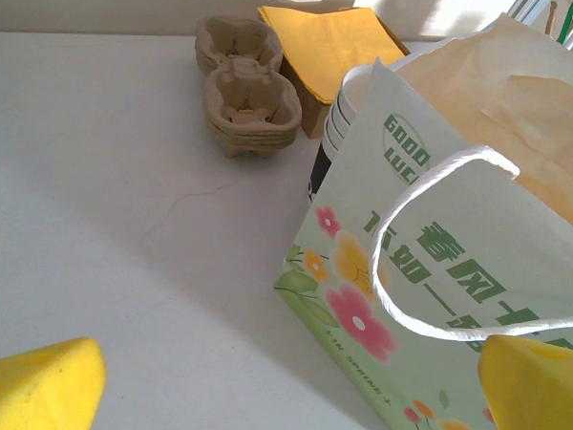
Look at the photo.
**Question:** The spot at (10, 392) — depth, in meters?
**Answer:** Looks like 0.066 m.

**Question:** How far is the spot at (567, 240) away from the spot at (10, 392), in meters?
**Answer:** Looks like 0.164 m.

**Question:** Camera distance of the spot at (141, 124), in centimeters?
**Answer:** It's about 44.9 cm away.

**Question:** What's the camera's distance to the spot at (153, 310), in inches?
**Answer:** Depth: 13.2 in.

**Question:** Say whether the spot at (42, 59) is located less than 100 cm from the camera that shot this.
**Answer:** Yes

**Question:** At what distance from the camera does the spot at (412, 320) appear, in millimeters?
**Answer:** 122 mm from the camera.

